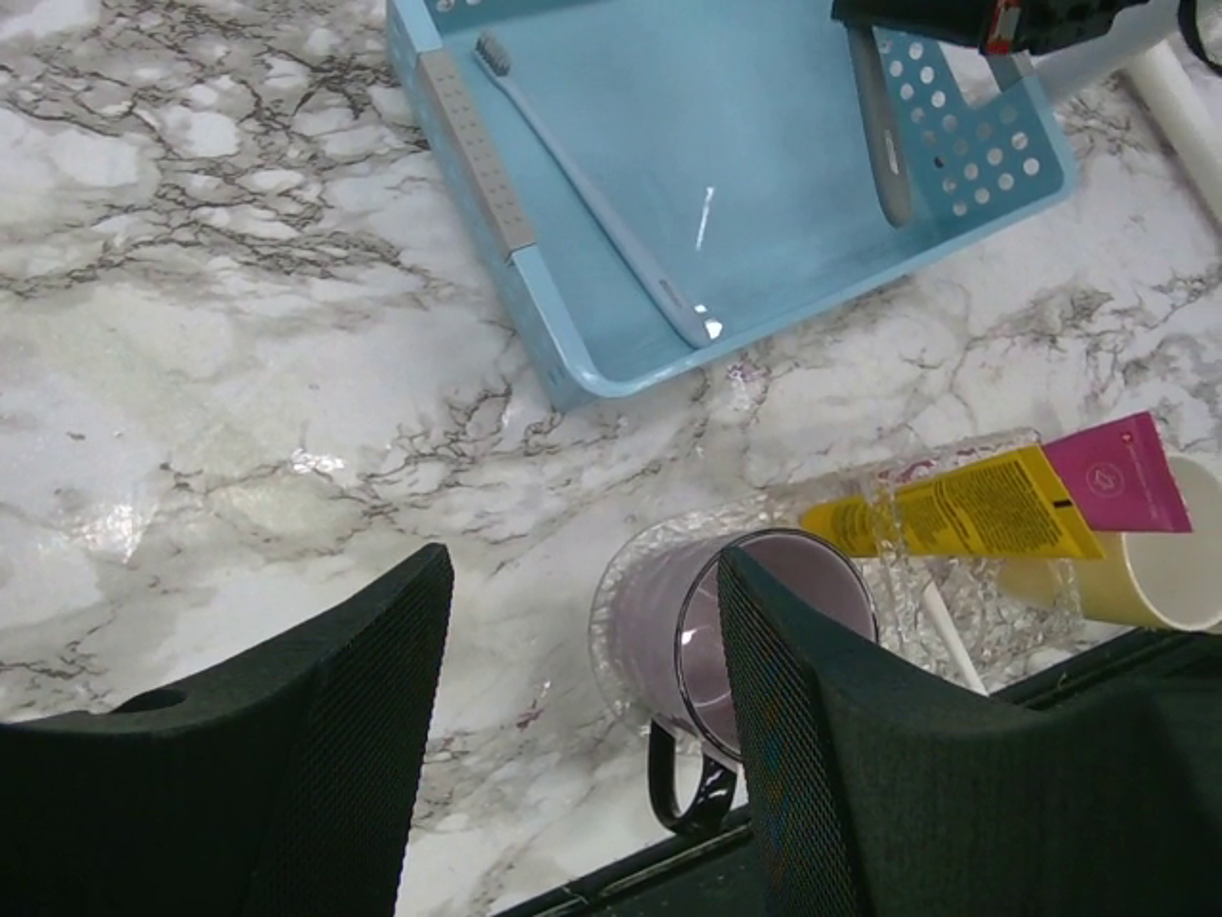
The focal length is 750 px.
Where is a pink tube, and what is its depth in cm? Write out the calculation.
Pixel: (1114, 469)
Edge pixels: (1096, 427), (1133, 530)
Size in pixels = √((1133 - 1096)² + (530 - 427)²) = 109 px
True size ≈ 4.1 cm
Distance from the camera = focal length × true size / size in pixels = 750 × 4.1 / 109 = 28.2 cm
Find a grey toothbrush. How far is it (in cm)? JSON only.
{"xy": [690, 316], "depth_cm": 38.1}
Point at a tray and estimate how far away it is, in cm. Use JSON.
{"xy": [711, 115], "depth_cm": 40.5}
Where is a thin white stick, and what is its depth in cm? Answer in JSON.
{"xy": [930, 600], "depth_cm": 33.4}
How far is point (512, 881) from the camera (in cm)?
32.5
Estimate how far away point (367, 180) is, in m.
0.342
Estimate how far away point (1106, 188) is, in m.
0.506
